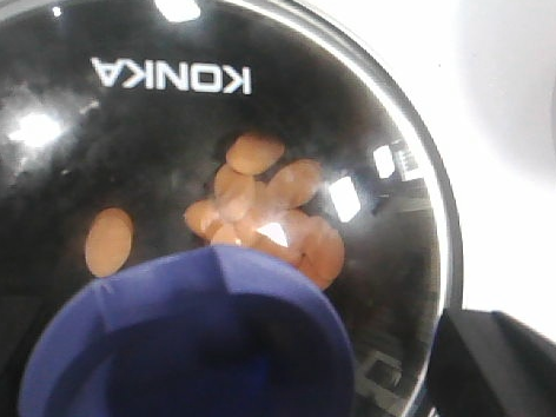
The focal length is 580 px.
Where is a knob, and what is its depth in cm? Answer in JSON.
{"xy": [190, 381], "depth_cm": 9.5}
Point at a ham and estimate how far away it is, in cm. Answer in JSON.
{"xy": [266, 205], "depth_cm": 23.3}
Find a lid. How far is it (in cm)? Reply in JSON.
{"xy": [161, 132], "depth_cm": 22.8}
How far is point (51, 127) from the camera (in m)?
0.218
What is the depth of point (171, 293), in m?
0.089
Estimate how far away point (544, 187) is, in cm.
27.0
